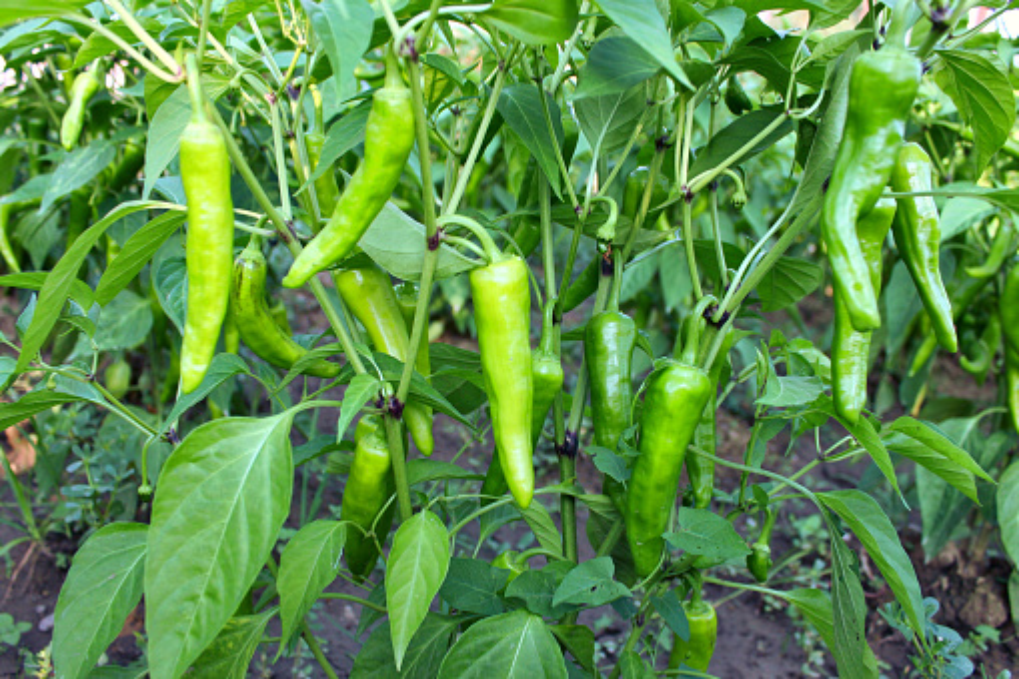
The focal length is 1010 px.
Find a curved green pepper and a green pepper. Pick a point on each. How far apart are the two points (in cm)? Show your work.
Curved green pepper: pixel (865, 169), depth ≈ 41.2 cm
Green pepper: pixel (207, 235), depth ≈ 40.6 cm
Gap in the image plane ≈ 26.8 cm
Depth gap = 41.2 - 40.6 = 0.6 cm
Total distance = sqrt(gap in the image plane^2 + depth gap^2) = sqrt(26.8^2 + 0.6^2) = 26.8 cm
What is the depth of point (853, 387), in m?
0.469
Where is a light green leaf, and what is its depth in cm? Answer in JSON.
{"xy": [415, 575], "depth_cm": 45.2}
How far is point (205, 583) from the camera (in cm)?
40.6
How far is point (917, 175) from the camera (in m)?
0.463
